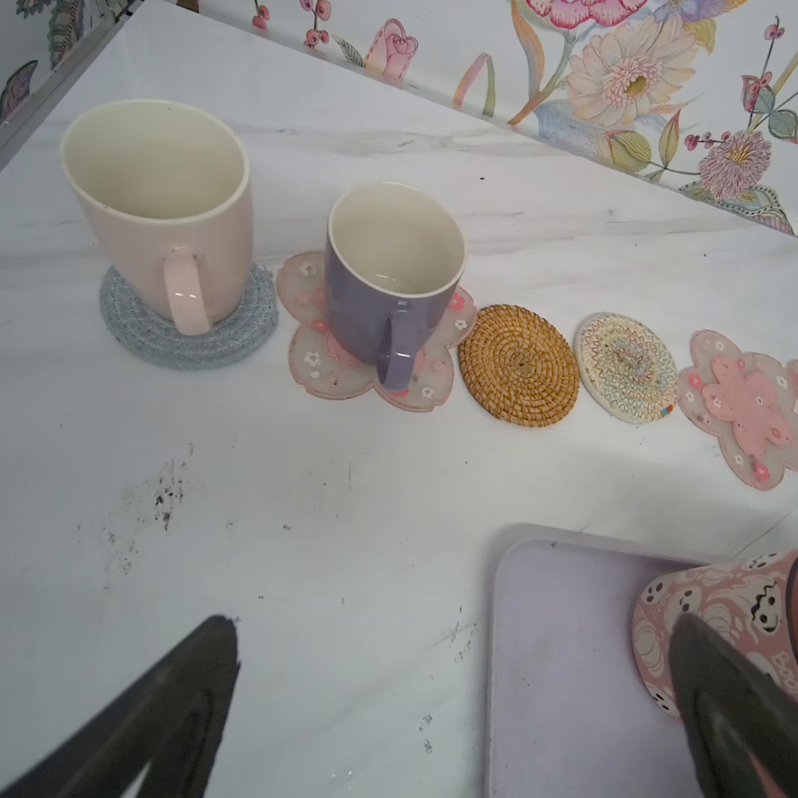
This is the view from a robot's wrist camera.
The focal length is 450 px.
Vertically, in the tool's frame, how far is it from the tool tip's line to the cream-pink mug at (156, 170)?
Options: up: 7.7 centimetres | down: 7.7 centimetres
up: 7.7 centimetres
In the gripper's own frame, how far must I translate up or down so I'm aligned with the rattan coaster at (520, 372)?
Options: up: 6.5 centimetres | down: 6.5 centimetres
down: 6.5 centimetres
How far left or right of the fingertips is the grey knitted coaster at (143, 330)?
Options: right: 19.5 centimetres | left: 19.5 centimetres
left: 19.5 centimetres
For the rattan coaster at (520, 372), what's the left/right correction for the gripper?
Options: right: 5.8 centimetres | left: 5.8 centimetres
right: 5.8 centimetres
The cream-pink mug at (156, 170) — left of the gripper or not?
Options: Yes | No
Yes
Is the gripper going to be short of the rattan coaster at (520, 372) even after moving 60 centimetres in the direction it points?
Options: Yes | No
No
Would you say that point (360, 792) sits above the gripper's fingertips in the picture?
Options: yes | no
no
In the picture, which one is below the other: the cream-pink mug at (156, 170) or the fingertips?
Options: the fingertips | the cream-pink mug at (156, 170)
the fingertips
